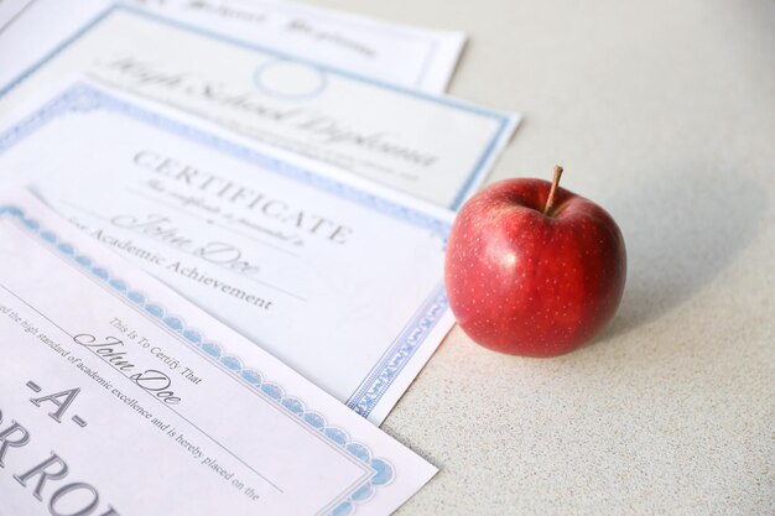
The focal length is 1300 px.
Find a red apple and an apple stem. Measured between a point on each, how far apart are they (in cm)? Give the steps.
Red apple: at (534, 269), depth ≈ 55.1 cm
Apple stem: at (552, 191), depth ≈ 57.5 cm
Gap across the image ≈ 3.6 cm
Depth gap = 57.5 - 55.1 = 2.4 cm
Straight-line distance = √(gap across the image² + depth gap²) = √(3.6² + 2.4²) = 4.3 cm
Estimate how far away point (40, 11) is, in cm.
78.8
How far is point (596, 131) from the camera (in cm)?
72.0
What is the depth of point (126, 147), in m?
0.692
